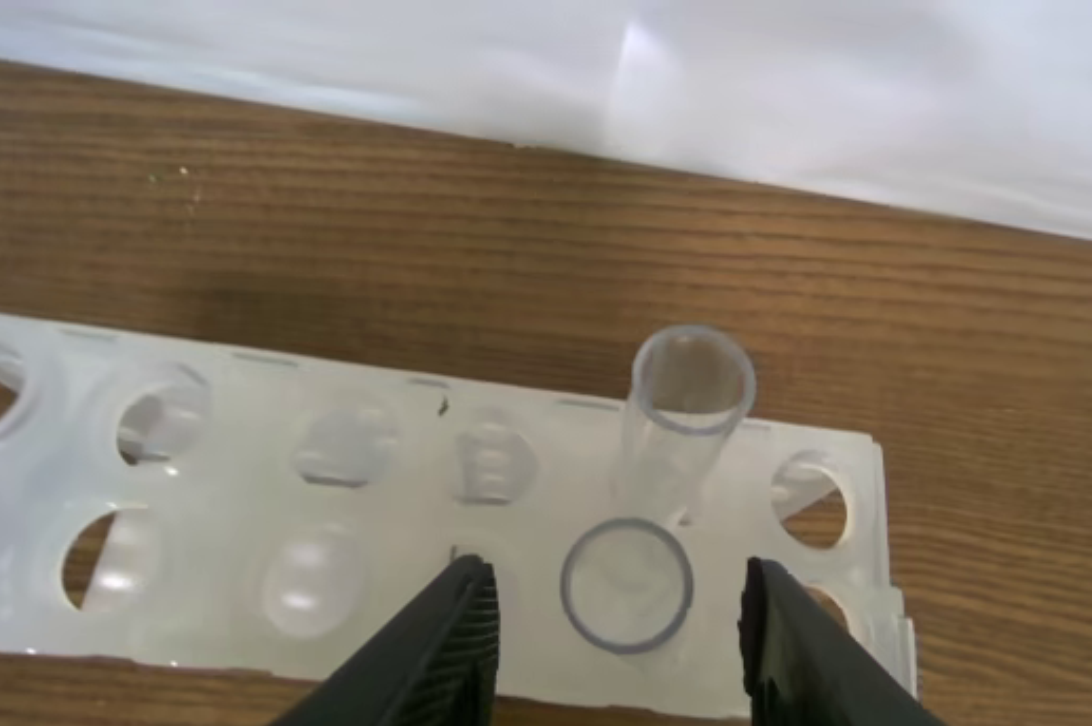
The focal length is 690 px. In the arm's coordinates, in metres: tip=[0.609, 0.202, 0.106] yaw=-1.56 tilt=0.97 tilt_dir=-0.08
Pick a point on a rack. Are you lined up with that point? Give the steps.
Rack: pixel (368, 530)
Where the gripper would land if lowered vertically: (598, 622)
Gap right in the picture ~ -0.042 m
Gap up in the picture ~ 0.012 m
Picture right, in the arm's axes = (cos(yaw), sin(yaw)) = (cos(-1.56), sin(-1.56)) = (0.011, -1.000)
Picture up, in the arm's axes = (-sin(yaw), cos(yaw)) = (1.000, 0.011)
Move = gap right * picture right + gap up * picture up = -0.042 * (0.011, -1.000) + 0.012 * (1.000, 0.011) = (0.012, 0.042) m
New position = tip + move = (0.609, 0.202) + (0.012, 0.042) = (0.621, 0.244) m
Length of the move = sqrt(0.012**2 + 0.042**2) = 0.044 m
Lined up (within 0.02 m)? 0.044 >= 0.02, so no
